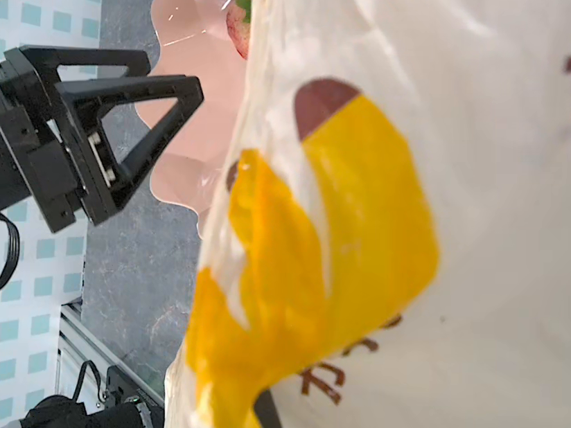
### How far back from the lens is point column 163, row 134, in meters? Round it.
Roughly 0.24 meters.

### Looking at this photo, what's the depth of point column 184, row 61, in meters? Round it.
Roughly 0.46 meters.

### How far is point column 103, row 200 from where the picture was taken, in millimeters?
Roughly 225 millimeters.

